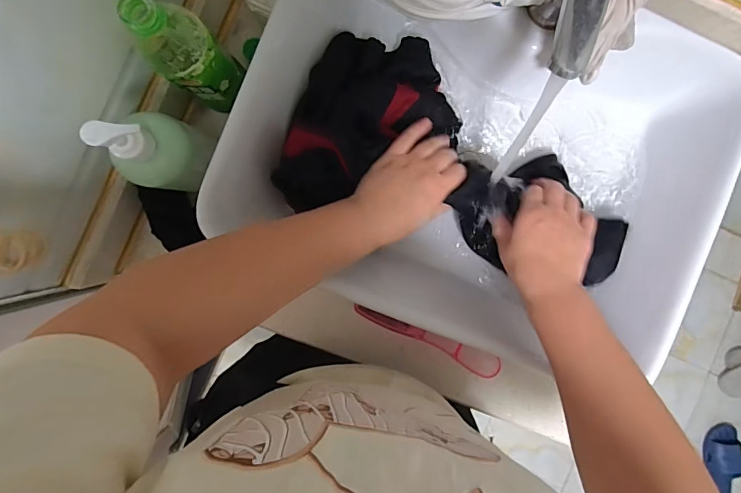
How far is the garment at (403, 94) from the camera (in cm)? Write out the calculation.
Endpoints: (286, 129), (628, 224)
True size ≈ 38.0 cm
Apparent size = √((628 − 286)² + (224 − 129)²) = 355 px
Focal length ≈ 420 px
Depth = focal length × true size ÷ apparent size = 420 × 38.0 ÷ 355 = 45.0 cm
